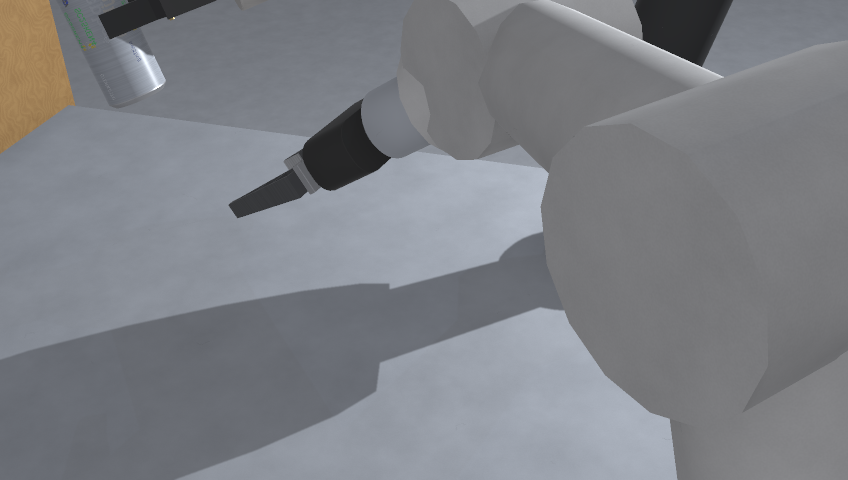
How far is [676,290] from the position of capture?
0.997 ft

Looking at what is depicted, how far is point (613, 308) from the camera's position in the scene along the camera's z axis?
1.100ft

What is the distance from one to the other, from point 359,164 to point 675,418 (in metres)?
0.378

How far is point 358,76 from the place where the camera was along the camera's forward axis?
3283mm

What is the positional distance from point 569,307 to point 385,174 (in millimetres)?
728

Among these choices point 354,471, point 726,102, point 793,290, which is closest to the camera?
point 793,290

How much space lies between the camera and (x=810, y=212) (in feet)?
0.927

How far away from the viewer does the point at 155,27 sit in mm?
3709

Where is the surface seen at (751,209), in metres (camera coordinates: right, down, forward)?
(0.091, -0.008, 0.274)

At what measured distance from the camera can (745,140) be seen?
28.8 centimetres

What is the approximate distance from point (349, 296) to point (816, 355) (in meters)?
0.621

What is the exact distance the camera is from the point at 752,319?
0.917ft

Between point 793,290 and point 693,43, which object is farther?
point 693,43

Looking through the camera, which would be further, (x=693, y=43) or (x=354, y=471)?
(x=693, y=43)

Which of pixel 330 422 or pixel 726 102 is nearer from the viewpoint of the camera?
pixel 726 102

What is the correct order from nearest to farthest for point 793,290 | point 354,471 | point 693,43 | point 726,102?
point 793,290 → point 726,102 → point 354,471 → point 693,43

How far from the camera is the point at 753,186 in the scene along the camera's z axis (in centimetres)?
27.9

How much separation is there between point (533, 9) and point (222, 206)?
563 mm

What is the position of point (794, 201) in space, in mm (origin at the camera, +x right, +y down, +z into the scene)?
(106, -11, 281)

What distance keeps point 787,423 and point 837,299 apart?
54 mm

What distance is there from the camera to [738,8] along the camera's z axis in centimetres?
368.7

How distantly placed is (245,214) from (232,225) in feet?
0.837

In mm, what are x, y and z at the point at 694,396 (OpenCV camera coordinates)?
(86, 50, 313)
